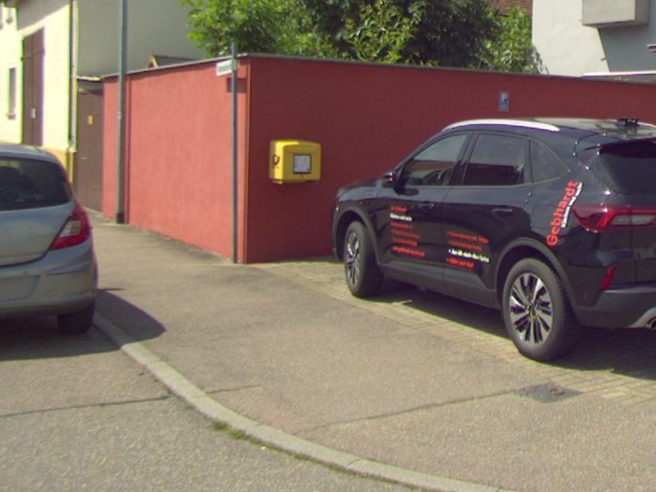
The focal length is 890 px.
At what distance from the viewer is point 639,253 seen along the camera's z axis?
562 centimetres

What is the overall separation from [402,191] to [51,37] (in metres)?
16.8

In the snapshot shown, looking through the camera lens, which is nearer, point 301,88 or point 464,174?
point 464,174

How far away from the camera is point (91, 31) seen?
19990 mm

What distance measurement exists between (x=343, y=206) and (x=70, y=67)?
42.8 feet

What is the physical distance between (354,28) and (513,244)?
8.47 m

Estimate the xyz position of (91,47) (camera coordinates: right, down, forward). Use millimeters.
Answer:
(-4972, -4124, 20043)

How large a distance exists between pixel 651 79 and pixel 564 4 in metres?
3.96

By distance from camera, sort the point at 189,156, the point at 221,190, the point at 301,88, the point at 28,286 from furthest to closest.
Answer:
the point at 189,156, the point at 221,190, the point at 301,88, the point at 28,286

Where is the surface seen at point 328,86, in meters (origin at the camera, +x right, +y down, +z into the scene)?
(0.01, -1.87, 11.03)

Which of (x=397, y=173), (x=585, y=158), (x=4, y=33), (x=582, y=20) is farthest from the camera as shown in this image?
(x=4, y=33)

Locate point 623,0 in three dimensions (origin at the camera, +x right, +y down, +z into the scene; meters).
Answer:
(5.76, -4.61, 16.58)

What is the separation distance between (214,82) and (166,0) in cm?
965

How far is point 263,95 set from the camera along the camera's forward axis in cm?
1071

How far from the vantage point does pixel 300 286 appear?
9158mm

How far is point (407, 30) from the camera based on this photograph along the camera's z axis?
1222 cm

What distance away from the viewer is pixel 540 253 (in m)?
6.22

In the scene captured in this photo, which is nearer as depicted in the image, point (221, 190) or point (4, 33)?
point (221, 190)

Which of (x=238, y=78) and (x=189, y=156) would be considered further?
(x=189, y=156)

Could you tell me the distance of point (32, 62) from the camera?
2506 cm

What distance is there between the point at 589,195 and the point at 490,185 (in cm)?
115

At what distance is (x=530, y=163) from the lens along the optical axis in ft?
21.0

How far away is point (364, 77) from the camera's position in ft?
36.8
